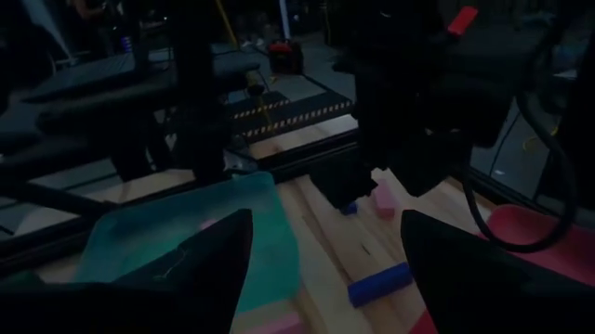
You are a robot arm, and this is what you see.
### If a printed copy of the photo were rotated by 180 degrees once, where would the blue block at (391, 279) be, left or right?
Left.

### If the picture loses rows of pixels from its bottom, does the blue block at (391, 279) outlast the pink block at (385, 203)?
No.

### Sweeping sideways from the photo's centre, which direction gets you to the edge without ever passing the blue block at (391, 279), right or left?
Left.

